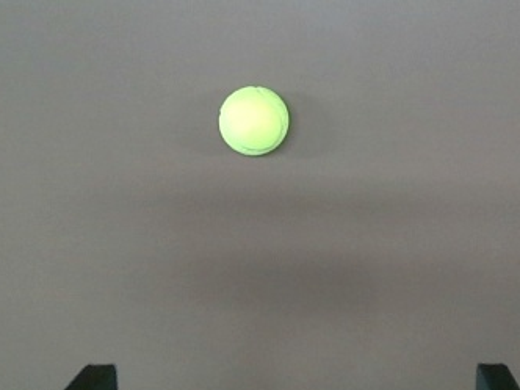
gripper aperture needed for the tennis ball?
6.8 cm
